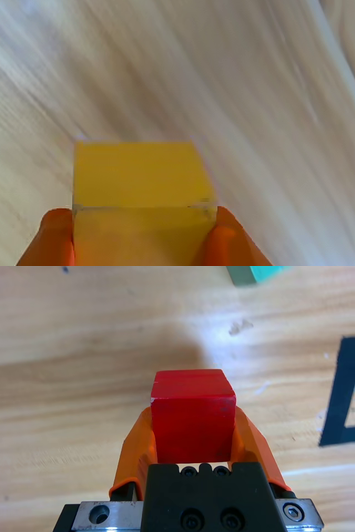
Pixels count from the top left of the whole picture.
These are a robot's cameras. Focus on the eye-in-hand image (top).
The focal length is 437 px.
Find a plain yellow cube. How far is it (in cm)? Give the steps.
Location: (141, 205)
Edges: (75, 228), (212, 226)
Size in the image = sqrt((212 - 75)**2 + (228 - 226)**2) = 137 px
Physical size ~ 4.0 cm
Distance from the camera = focal length * physical size / size in the image = 437 * 4.0 / 137 = 12.8 cm
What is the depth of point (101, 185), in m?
0.13
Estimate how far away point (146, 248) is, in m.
0.13
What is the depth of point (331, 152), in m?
0.22
